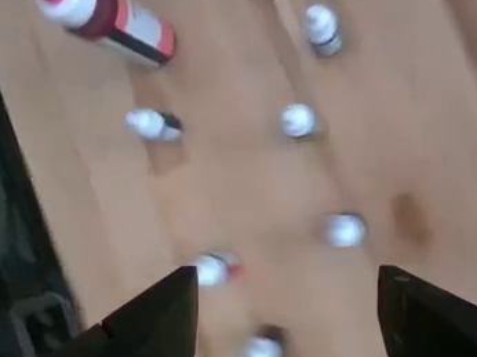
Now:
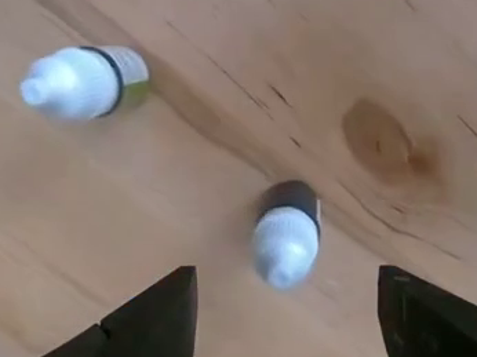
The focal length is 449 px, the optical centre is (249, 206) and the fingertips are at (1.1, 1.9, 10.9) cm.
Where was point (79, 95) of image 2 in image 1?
[301, 124]
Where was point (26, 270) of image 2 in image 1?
[195, 190]
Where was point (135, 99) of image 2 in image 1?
[310, 138]
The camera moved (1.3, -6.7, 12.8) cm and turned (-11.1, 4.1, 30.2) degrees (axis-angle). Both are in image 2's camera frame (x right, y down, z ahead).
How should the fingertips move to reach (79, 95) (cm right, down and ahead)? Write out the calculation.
Match in image 1: (301, 124)
Lens distortion: small
With the camera's turn undone = (301, 124) rotated by (11.1, -4.1, -30.2) degrees = (198, 26)
Parallax in x = 198 - 79 = 119 px
Pixels from centre = 198 - 249 = -51 px
Depth = (focal length * move right - pixels from centre * move ahead) / parallax = (449 * 1.3 - (-51) * 12.8) / 119 = (583.7 - (-652.8)) / 119 = 1236.5 / 119 = 10.4 cm
Right of the camera = (x - centre x) * depth / focal length = (79 - 249) * 10.4 / 449 = -3.9 cm
Down from the camera = (y - centre y) * depth / focal length = (95 - 206) * 10.4 / 449 = -2.6 cm
From the fingertips = (right, down, depth) - fingertips = (-3.9, -2.6, 10.4) - (1.1, 1.9, 10.9) = (-5.0, -4.5, -0.5) cm
Would the fingertips close on that exact spot? no
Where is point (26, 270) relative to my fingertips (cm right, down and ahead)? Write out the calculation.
Match in image 1: (195, 190)
Lens distortion: small
With the camera's turn undone = (195, 190) rotated by (11.1, -4.1, -30.2) degrees = (138, 144)
Parallax in y = 144 - 270 = -126 px
Pixels from centre = 144 - 206 = -62 px
Depth = (focal length * move down - pixels from centre * move ahead) / parallax = (449 * (-6.7) - (-62) * 12.8) / (-126) = (-3008.3 - (-793.6)) / (-126) = -2214.7 / (-126) = 17.6 cm
Right of the camera = (x - centre x) * depth / focal length = (26 - 249) * 17.6 / 449 = -8.7 cm
Down from the camera = (y - centre y) * depth / focal length = (270 - 206) * 17.6 / 449 = 2.5 cm
From the fingertips = (right, down, depth) - fingertips = (-8.7, 2.5, 17.6) - (1.1, 1.9, 10.9) = (-9.8, 0.6, 6.7) cm
Would the fingertips close on that exact spot? no
